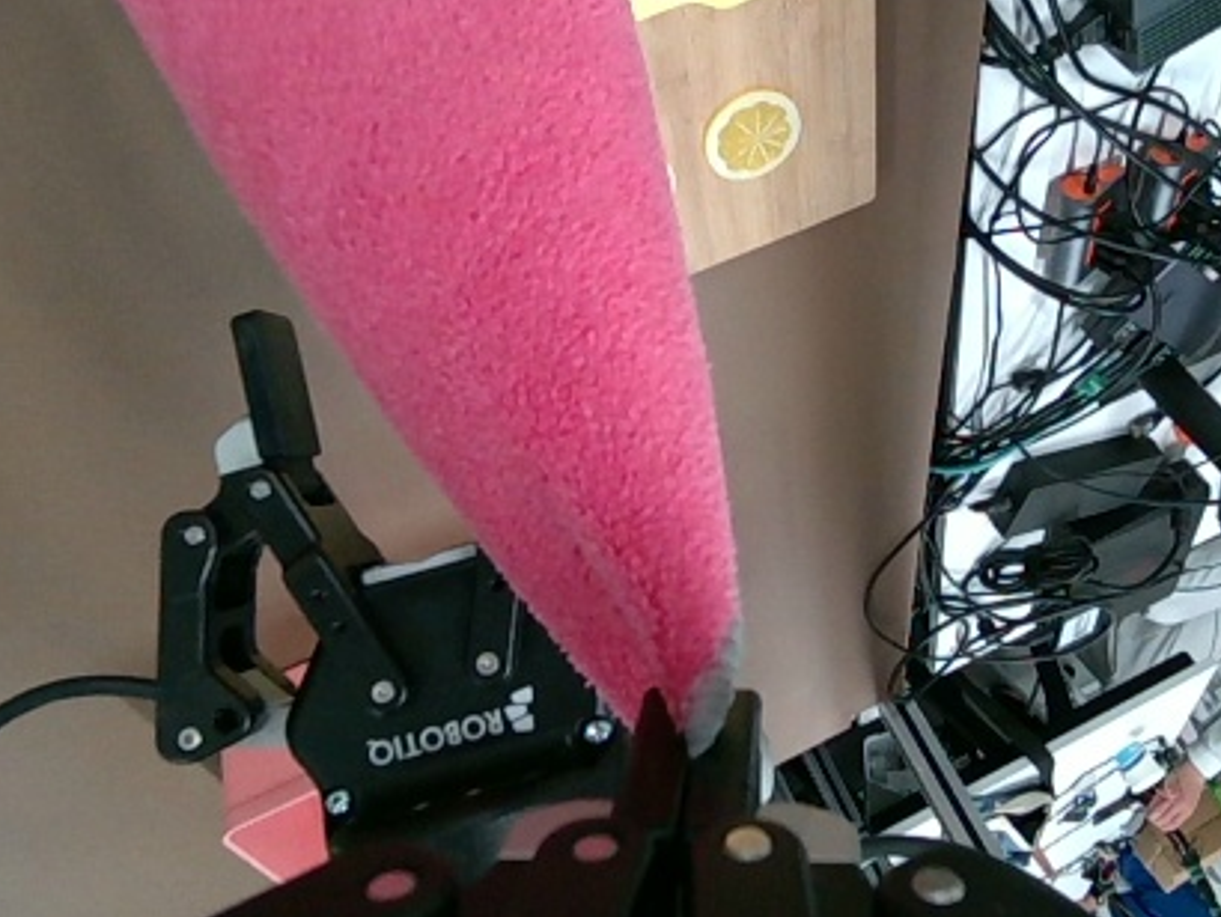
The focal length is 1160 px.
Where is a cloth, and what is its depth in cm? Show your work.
Position in the image: (439, 162)
Edge pixels: (314, 314), (654, 117)
Apparent size = sqrt((654 - 314)^2 + (314 - 117)^2) = 393 px
Real size ≈ 5.9 cm
Depth = focal length * real size / apparent size = 1160 * 5.9 / 393 = 17.4 cm
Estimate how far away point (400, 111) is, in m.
0.167
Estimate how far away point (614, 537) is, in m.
0.158
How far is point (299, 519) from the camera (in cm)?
31.7
